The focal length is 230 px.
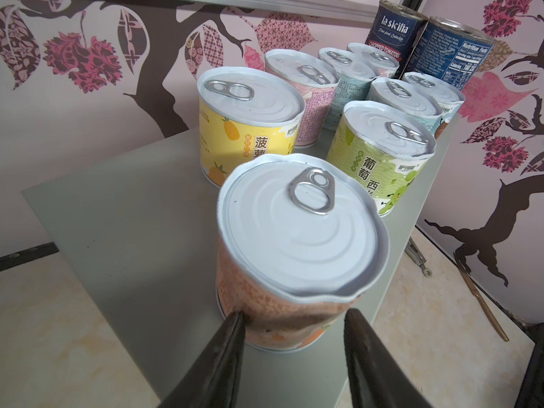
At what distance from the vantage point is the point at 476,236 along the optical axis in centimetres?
61.2

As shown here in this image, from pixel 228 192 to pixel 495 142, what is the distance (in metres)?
0.72

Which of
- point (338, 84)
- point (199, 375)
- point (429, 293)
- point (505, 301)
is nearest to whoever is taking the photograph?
point (199, 375)

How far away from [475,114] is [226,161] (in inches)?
27.25

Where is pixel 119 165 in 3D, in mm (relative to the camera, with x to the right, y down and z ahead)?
(-113, -27, 181)

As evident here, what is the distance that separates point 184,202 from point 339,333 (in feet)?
0.42

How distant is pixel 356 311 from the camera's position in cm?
8.9

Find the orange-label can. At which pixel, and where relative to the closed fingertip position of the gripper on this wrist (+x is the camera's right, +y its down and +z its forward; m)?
(297, 240), offset (0.002, -0.034, -0.007)

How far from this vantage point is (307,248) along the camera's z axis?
87 mm

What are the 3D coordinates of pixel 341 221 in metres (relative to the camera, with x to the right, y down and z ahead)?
(0.031, 0.007, 0.100)

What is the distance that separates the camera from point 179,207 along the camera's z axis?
0.17 m

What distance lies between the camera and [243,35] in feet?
1.45

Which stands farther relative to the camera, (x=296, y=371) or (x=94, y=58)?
(x=94, y=58)

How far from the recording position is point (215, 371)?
67 millimetres

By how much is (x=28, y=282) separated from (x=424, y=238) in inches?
36.11

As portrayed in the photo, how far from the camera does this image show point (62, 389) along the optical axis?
1.213 feet

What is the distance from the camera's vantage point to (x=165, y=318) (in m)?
0.12

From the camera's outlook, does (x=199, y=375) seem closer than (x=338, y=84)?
Yes
